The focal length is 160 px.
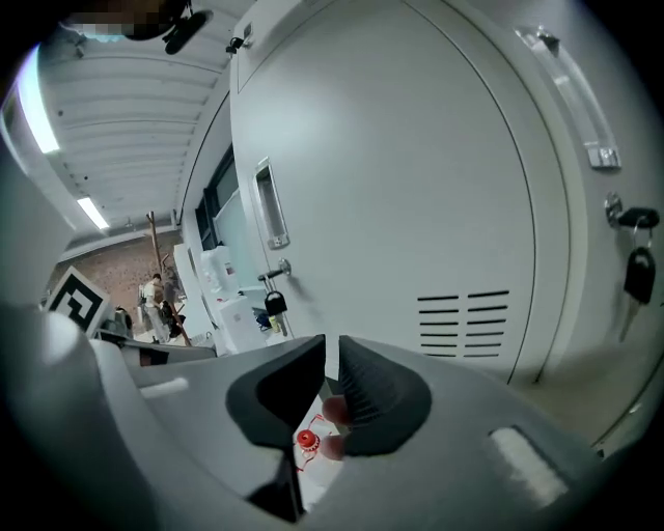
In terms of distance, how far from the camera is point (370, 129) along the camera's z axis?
0.088 meters

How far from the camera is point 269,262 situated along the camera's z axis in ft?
0.633

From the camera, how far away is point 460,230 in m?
0.077

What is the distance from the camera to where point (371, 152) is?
0.307 feet

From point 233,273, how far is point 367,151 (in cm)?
142.3

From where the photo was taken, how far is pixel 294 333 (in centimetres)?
20.4

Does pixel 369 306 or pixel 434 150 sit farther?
pixel 369 306

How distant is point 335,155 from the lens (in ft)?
0.355

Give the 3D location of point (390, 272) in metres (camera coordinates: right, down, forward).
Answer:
(0.042, 0.008, 0.110)

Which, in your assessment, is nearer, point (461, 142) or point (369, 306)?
point (461, 142)

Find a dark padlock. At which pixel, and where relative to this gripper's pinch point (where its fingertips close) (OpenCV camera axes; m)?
(273, 302), offset (-0.053, -0.011, 0.044)

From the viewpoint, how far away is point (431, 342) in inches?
4.04

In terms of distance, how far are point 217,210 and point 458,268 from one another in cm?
286.8

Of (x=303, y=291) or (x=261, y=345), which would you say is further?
(x=261, y=345)

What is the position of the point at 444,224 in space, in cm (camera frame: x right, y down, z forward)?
(6.7, -2.2, 8.2)

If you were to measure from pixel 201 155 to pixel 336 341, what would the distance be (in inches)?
92.49

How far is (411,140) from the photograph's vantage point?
0.078 meters

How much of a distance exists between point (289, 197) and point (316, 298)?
0.105 meters
